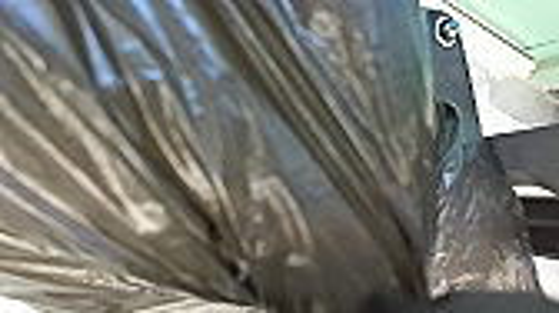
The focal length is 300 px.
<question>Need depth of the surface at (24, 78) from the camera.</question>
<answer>The camera is 9.0 centimeters from the surface at (24, 78).</answer>
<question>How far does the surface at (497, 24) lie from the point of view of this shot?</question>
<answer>About 107.1 centimeters.</answer>
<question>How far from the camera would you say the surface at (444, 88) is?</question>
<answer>54.9 centimeters, roughly.</answer>
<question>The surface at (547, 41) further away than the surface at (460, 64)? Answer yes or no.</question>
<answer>Yes</answer>
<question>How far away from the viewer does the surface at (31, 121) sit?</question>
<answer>Depth: 9.2 centimeters.</answer>
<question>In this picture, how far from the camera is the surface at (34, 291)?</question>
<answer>Maybe 13.4 centimeters.</answer>
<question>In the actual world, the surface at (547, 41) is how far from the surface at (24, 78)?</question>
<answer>They're about 147.1 centimeters apart.</answer>
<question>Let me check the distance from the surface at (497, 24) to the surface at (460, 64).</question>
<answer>Around 71.4 centimeters, point to point.</answer>
